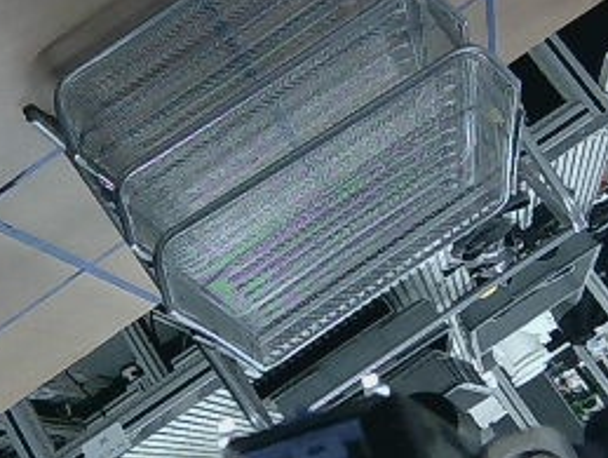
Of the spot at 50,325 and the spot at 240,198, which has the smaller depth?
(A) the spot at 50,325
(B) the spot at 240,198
B
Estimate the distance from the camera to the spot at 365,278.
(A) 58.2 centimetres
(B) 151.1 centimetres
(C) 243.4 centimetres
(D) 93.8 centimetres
D
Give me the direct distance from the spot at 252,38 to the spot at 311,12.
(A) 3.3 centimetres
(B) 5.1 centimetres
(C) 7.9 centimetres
B
